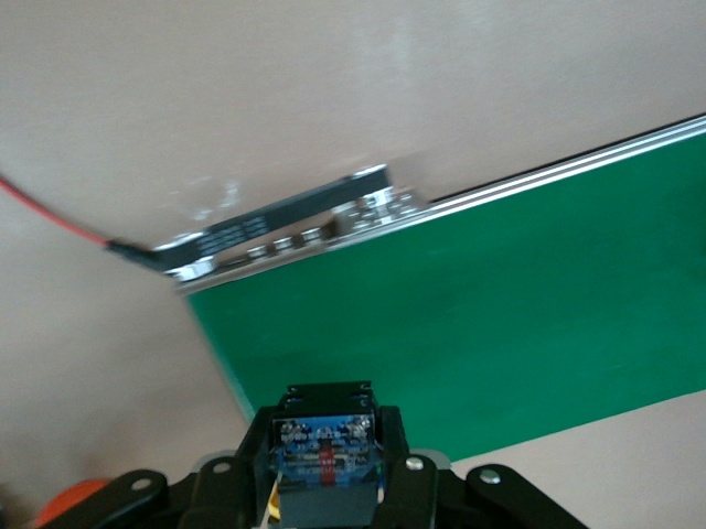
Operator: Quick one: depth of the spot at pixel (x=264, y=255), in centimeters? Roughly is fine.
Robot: ~22cm.
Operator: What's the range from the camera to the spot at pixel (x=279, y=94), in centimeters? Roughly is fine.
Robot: ~25cm.
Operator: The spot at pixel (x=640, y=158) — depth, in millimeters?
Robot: ~199mm.
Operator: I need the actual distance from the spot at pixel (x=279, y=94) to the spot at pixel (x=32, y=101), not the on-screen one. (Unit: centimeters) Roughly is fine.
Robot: ~14cm.
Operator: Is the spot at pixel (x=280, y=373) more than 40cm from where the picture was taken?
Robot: No.
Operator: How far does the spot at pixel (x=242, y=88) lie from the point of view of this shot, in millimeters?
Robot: ~246mm.
